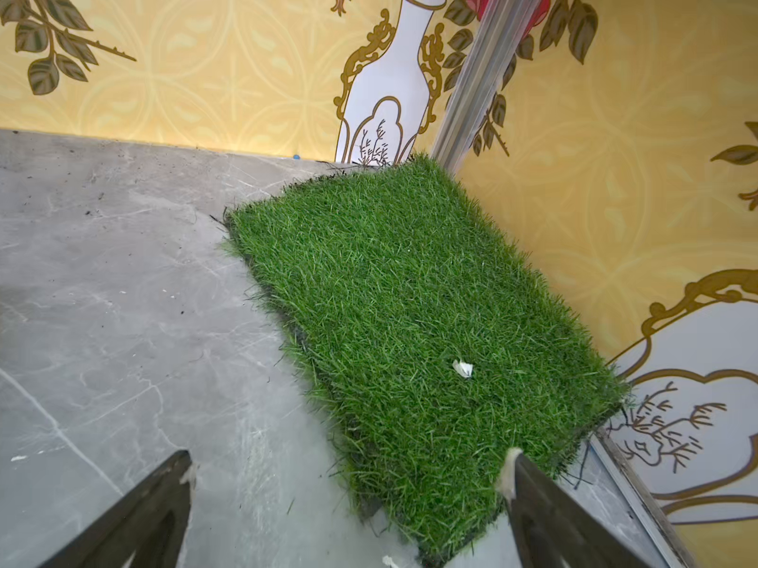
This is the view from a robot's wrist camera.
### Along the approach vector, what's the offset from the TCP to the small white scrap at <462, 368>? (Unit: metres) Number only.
0.133

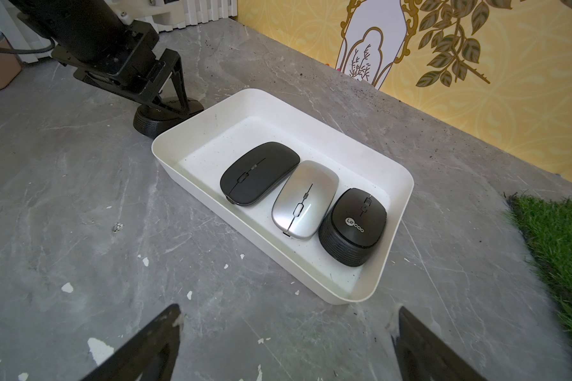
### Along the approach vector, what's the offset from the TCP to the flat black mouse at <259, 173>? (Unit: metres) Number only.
0.188

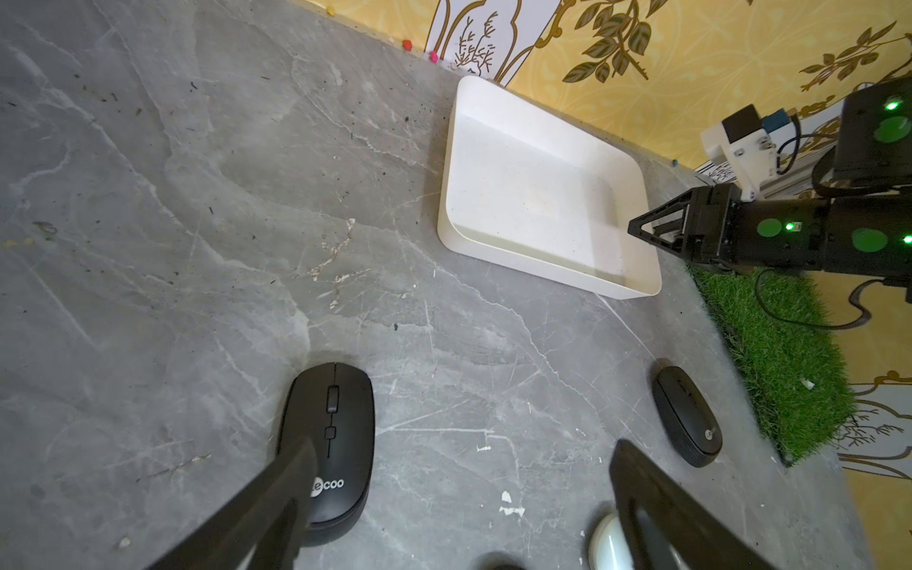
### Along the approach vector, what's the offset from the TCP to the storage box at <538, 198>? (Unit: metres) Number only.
0.328

